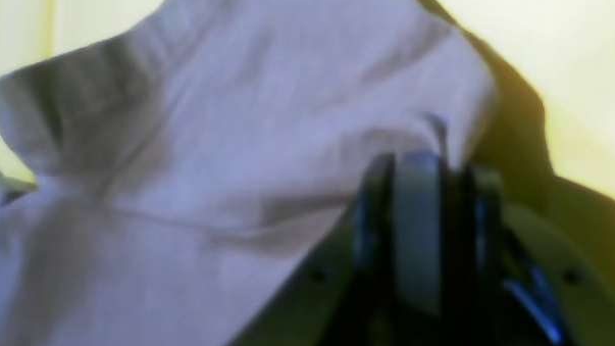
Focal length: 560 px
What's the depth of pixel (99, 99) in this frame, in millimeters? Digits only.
197

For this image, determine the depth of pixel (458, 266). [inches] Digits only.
3.6

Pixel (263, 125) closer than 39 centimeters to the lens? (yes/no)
Yes.

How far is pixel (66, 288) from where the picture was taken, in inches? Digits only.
8.2

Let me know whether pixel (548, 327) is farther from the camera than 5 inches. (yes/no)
No.

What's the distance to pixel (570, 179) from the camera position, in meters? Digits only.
0.108

